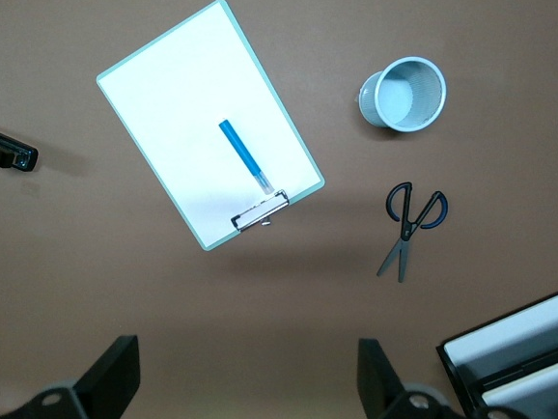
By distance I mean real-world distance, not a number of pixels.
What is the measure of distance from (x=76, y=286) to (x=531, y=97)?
2.544 feet

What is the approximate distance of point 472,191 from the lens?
58.8cm

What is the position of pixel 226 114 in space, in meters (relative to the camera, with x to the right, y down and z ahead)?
(-0.079, -0.142, 0.560)

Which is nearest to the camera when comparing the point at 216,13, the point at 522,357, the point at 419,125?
the point at 419,125

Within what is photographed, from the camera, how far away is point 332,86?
21.87 inches

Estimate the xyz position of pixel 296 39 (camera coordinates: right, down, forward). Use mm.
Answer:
(26, -248, 542)

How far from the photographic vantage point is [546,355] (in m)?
0.537

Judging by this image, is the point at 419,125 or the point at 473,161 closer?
the point at 419,125

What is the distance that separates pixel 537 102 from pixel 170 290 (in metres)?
0.643

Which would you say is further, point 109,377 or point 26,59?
point 26,59

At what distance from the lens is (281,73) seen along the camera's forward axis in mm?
551

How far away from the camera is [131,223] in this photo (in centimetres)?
59.2

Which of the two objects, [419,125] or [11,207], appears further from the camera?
[11,207]

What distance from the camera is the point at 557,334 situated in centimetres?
61.2

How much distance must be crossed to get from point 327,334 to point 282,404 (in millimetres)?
156

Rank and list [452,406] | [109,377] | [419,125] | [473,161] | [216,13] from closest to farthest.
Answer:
[109,377], [419,125], [216,13], [473,161], [452,406]

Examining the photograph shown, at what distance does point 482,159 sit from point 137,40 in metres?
0.549

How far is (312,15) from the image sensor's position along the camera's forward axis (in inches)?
21.11

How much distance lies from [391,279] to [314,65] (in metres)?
0.360

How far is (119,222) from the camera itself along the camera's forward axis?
1.941ft

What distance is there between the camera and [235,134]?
21.83 inches

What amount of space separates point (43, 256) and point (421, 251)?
614 mm

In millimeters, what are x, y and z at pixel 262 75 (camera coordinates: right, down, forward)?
(-25, -197, 550)
